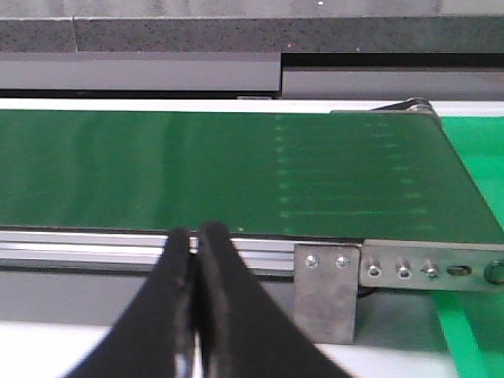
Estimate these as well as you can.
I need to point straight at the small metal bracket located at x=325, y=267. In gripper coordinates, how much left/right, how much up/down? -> right: 6.7 cm; down: 10.6 cm
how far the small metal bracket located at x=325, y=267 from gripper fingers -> 19.3 cm
